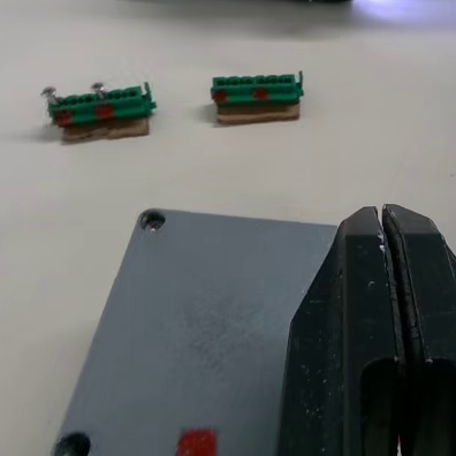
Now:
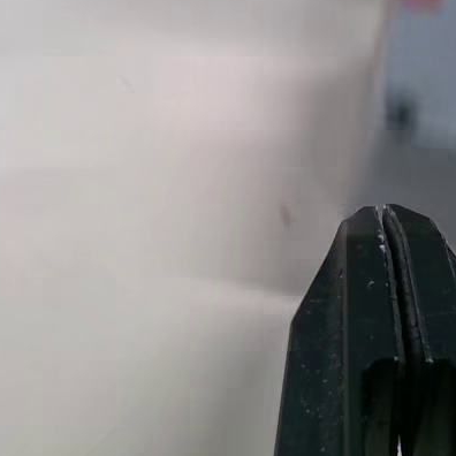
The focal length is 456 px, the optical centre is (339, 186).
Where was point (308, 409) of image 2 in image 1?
on the gripper
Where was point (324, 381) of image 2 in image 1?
on the gripper
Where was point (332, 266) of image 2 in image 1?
on the gripper
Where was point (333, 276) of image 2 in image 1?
on the gripper
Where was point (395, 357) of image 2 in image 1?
on the gripper
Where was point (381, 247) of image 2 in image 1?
on the gripper
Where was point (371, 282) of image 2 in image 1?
on the gripper
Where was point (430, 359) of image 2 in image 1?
on the gripper
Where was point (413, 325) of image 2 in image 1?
on the gripper
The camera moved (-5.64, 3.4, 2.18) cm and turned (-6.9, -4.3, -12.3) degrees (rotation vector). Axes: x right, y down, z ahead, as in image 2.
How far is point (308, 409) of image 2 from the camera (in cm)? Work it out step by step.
Same point in image 1: it moves with the camera, so can't triangulate
Depth ≈ 5.3 cm
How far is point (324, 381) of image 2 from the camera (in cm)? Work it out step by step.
Same point in image 1: it moves with the camera, so can't triangulate
Depth ≈ 5.6 cm
